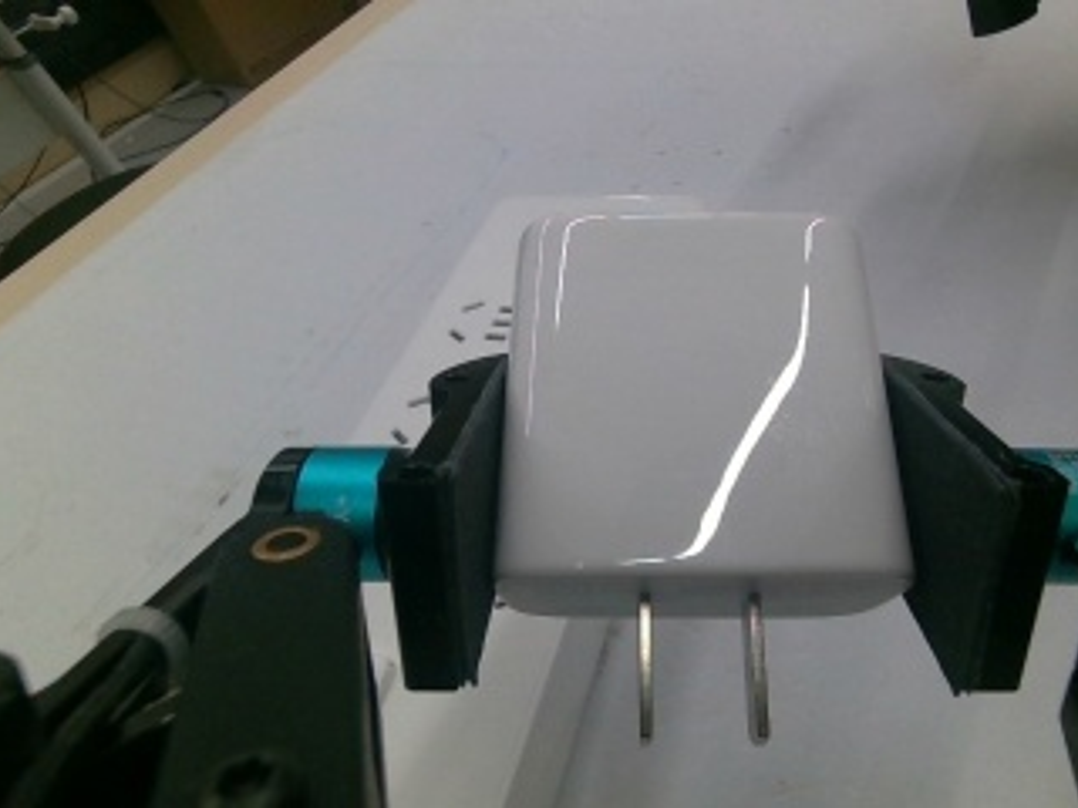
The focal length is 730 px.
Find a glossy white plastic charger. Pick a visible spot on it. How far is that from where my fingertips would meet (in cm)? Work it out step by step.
Where the fingertips would meet: pixel (686, 452), depth ≈ 11.4 cm
Glossy white plastic charger: pixel (699, 496), depth ≈ 8.7 cm
Forward = object depth - fingertip depth = 8.7 - 11.4 = -2.7 cm
Right of the fingertips ≈ -0.1 cm
Down from the fingertips ≈ 0.3 cm
Distance = sqrt(forward^2 + right^2 + down^2) = sqrt((-2.7)^2 + (-0.1)^2 + 0.3^2) = 2.7 cm
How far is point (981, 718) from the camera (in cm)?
16.7
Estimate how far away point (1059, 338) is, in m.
0.23
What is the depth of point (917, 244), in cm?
27.1
